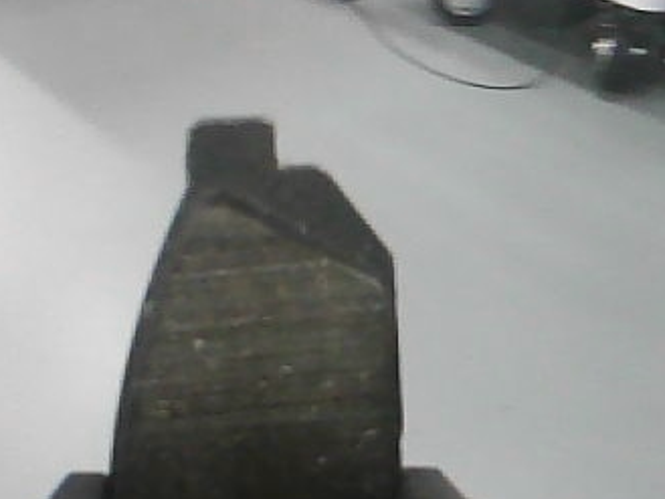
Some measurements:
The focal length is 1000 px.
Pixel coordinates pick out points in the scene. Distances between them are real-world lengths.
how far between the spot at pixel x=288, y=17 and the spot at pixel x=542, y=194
around 1.1 m
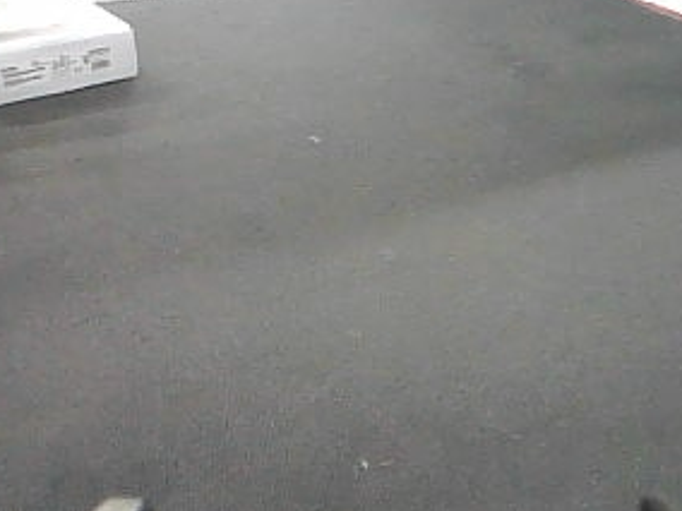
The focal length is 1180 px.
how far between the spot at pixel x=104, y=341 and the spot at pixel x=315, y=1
around 0.7 m
